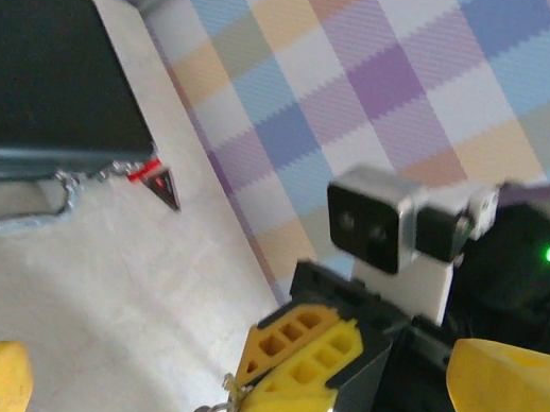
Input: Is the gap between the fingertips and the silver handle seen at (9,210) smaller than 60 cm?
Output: yes
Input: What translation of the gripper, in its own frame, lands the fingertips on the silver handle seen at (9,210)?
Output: left by 18.8 cm; down by 8.2 cm; forward by 24.0 cm
